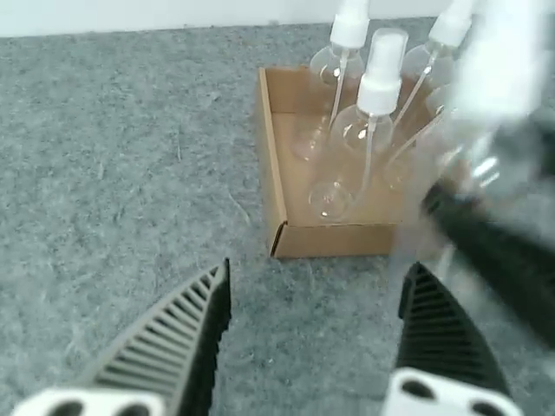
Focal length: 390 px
<question>Is the camera more than 14 cm away from the spot at pixel (327, 345)? Write 1 for yes and 0 for no.</question>
<answer>1</answer>
<question>Is the camera more than 80 cm away from the spot at pixel (161, 120)? Write 1 for yes and 0 for no.</question>
<answer>0</answer>
<question>Is the camera more than 13 cm away from the spot at pixel (390, 273)? Write 1 for yes and 0 for no.</question>
<answer>1</answer>
<question>Is the camera more than 60 cm away from the spot at pixel (310, 122)? Write 1 for yes and 0 for no.</question>
<answer>0</answer>
